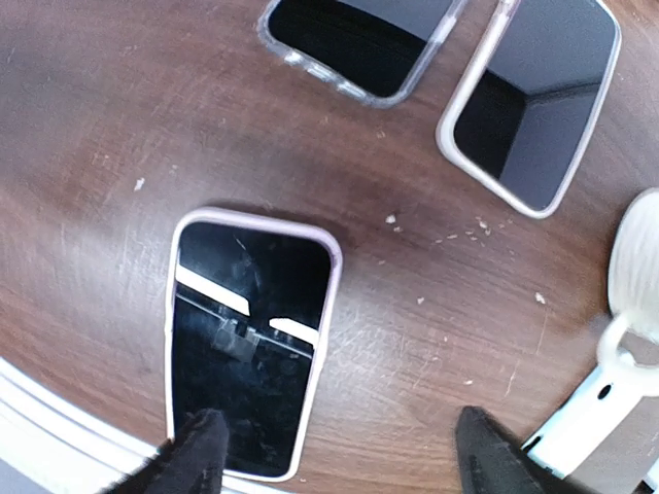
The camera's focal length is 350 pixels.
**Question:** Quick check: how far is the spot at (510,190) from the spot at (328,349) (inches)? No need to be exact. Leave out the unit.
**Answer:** 5

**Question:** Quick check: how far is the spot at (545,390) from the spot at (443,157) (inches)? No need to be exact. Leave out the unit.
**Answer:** 7

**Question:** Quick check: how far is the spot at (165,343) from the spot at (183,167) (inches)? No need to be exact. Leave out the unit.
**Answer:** 4

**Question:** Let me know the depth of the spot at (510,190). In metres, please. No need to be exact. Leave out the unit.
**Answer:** 0.15

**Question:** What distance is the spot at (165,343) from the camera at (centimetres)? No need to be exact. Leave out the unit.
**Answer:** 16

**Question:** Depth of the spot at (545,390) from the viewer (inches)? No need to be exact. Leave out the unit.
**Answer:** 8

